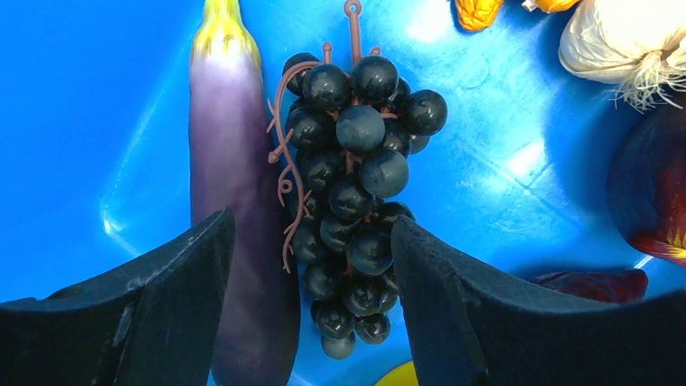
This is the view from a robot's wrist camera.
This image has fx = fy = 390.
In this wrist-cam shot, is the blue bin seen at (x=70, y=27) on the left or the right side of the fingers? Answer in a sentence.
To line up with the blue bin, the gripper must shift left.
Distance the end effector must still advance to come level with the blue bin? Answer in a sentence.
Ignoring sideways offset, the blue bin is ahead of the fingertips along the gripper's pointing direction by 46 mm.
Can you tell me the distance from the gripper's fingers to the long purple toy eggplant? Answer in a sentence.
The long purple toy eggplant sits 39 mm from the gripper's fingertips.
